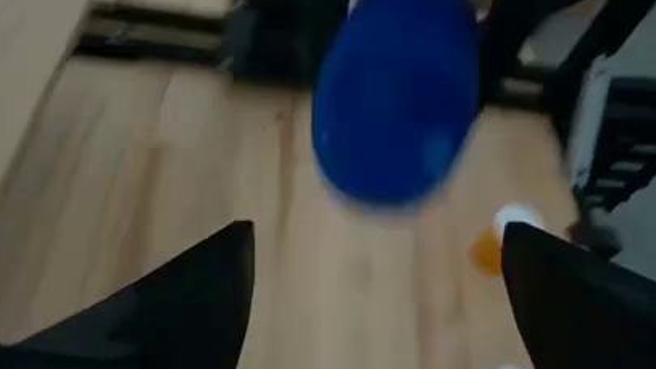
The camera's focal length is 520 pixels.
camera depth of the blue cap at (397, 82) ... 12.9 cm
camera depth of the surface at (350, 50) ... 13.2 cm
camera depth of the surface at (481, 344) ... 49.0 cm
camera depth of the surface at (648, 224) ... 172.5 cm
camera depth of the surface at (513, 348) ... 49.3 cm
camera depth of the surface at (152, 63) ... 61.1 cm
